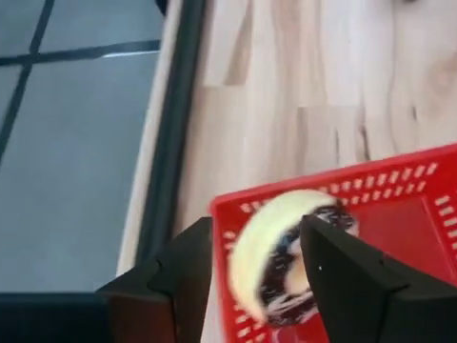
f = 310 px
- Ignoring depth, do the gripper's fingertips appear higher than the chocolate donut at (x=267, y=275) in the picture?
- yes
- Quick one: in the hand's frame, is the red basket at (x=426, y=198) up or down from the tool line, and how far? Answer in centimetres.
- down 3.0 centimeters
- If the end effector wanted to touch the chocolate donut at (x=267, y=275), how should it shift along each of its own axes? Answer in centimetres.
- right 0.6 centimeters / down 4.0 centimeters / forward 2.5 centimeters
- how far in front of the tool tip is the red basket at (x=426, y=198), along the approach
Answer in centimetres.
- ~9.0 centimeters
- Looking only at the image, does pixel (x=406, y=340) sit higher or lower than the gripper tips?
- lower
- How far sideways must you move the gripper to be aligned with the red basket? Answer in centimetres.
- right 11.9 centimeters
